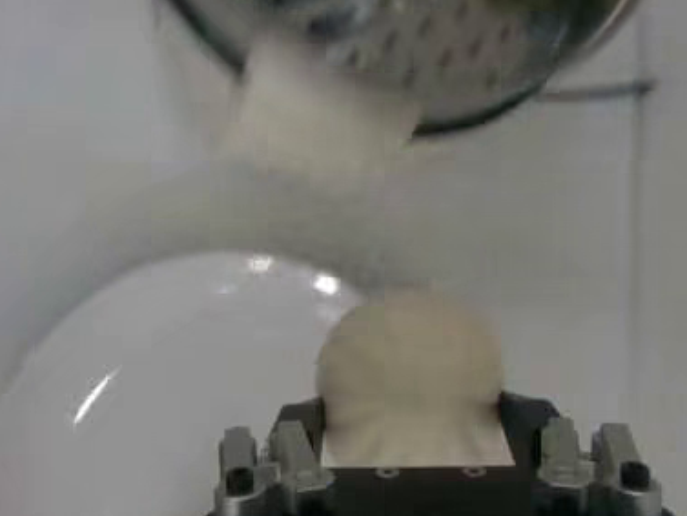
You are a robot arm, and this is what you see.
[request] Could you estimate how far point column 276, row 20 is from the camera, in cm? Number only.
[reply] 33.9
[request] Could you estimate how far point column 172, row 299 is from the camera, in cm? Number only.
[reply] 43.1
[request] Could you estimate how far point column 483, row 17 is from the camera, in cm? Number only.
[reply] 37.2
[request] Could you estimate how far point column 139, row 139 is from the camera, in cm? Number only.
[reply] 45.7
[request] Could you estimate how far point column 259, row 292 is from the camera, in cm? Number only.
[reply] 44.7
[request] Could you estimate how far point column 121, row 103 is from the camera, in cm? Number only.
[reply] 45.7
